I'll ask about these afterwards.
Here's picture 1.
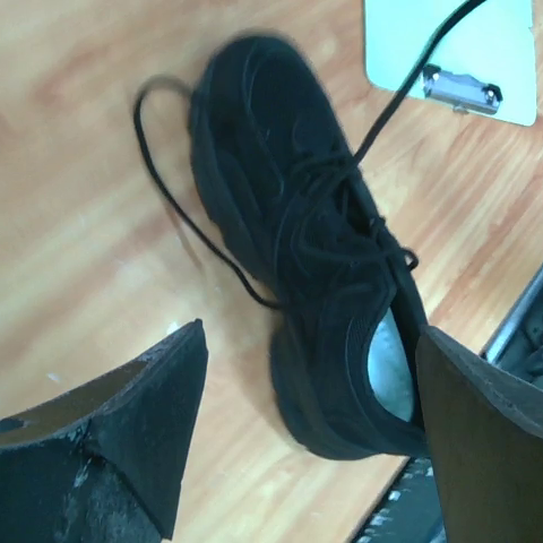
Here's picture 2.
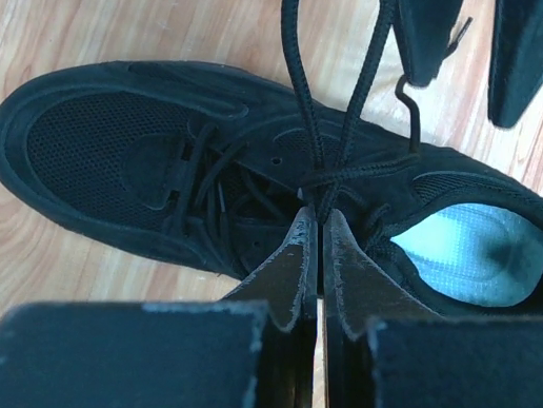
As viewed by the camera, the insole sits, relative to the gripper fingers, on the right.
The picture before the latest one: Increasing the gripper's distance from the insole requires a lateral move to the left.
